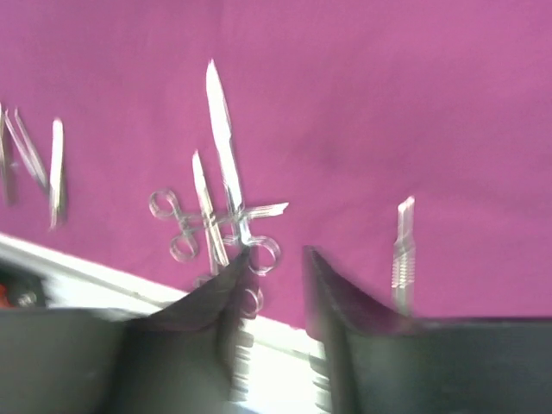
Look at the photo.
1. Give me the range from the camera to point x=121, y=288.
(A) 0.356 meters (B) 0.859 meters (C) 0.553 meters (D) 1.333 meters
(A) 0.356 meters
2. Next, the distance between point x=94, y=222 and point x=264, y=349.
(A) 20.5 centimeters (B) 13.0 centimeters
(A) 20.5 centimeters
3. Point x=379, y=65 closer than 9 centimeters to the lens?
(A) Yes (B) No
(B) No
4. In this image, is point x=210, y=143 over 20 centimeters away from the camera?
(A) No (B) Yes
(B) Yes
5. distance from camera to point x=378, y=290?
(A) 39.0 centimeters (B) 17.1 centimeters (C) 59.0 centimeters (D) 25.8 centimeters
(D) 25.8 centimeters
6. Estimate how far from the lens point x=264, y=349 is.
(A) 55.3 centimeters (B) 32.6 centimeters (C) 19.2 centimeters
(B) 32.6 centimeters
